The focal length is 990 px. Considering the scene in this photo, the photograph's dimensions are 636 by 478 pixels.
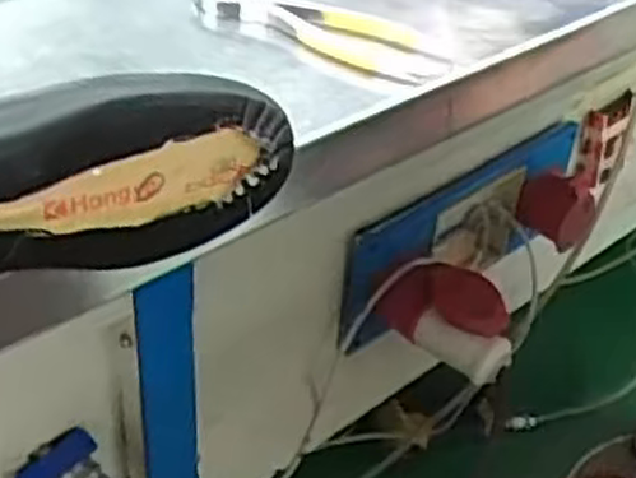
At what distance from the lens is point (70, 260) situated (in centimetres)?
44.7

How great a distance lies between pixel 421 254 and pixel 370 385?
0.538 feet

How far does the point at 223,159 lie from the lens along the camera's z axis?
0.46 meters

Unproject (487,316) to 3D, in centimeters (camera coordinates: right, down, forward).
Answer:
(15.8, 7.3, 91.8)

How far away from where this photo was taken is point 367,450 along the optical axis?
1.29 m

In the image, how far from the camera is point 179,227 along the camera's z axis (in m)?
0.46

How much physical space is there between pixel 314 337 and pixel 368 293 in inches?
2.90

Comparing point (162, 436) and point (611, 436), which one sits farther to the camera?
point (611, 436)

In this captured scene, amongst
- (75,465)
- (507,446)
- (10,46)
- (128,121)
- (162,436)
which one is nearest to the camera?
(128,121)

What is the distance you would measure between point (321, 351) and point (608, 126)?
1.527 feet

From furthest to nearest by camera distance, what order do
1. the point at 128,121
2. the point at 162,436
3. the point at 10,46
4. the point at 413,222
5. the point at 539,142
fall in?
the point at 539,142
the point at 413,222
the point at 162,436
the point at 10,46
the point at 128,121

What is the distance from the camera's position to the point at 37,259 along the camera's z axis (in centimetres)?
43.7

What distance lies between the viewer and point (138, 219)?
44.6 centimetres

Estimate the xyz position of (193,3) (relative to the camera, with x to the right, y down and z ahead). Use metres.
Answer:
(-0.087, -0.164, 0.696)

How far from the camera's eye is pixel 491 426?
1304 millimetres

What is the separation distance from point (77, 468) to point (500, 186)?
531 mm

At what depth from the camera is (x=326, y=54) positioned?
0.67 m

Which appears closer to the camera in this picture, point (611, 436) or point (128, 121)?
point (128, 121)

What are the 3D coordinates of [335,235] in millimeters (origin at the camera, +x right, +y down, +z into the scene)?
(16, -3, 896)

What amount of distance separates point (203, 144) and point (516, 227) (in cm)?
72.2

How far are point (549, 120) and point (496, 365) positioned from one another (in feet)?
1.08

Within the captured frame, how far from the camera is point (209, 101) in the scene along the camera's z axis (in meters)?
0.45

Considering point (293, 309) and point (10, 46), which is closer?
point (10, 46)
